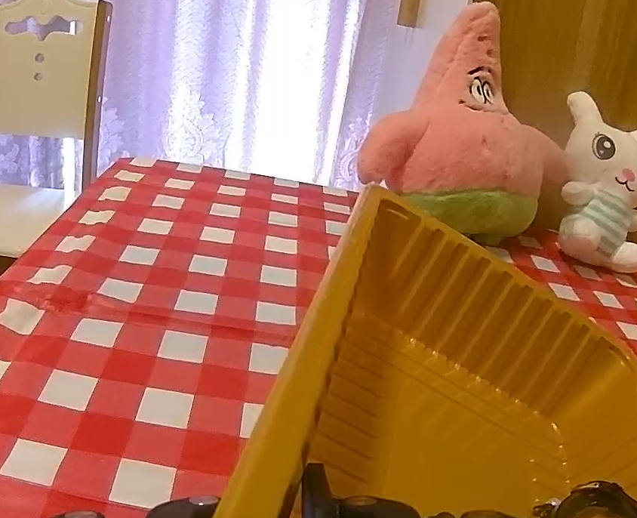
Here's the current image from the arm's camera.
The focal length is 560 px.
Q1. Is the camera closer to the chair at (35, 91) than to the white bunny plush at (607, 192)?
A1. no

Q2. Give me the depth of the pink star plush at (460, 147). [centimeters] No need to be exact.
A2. Approximately 49 cm.

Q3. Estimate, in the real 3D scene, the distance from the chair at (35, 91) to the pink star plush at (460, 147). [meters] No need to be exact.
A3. Just about 1.21 m.

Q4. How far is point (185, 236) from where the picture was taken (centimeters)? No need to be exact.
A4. 46 cm, roughly.

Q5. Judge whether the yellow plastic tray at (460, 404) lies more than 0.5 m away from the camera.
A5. no

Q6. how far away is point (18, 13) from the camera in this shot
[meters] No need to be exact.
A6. Point (18, 13) sits about 1.23 m away.

